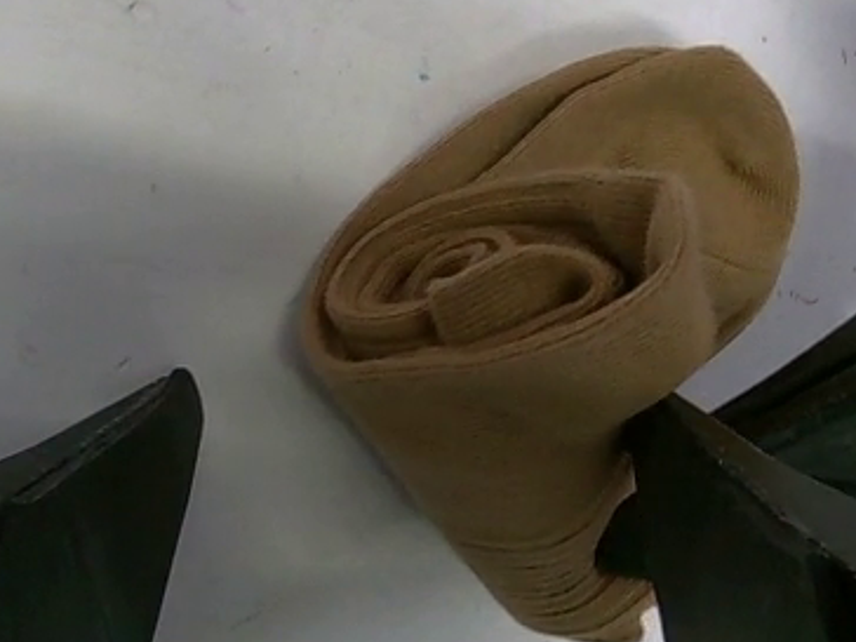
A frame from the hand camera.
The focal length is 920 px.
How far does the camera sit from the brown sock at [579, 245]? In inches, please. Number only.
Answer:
5.7
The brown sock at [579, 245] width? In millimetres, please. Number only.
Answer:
66
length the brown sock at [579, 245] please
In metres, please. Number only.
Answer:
0.102
